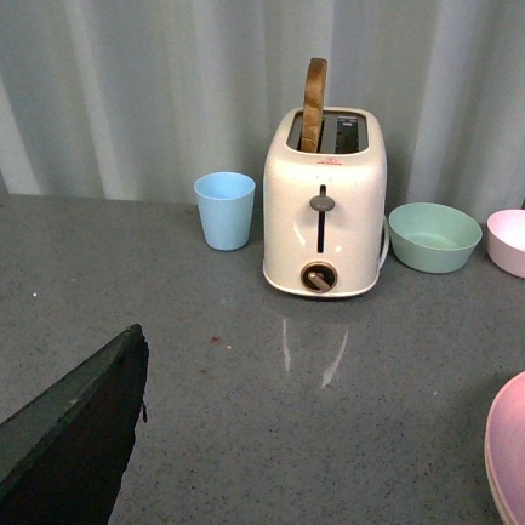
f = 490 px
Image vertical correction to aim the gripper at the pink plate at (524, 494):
down
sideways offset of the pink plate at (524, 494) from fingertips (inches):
right by 6.1
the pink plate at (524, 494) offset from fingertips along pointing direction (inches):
5.3
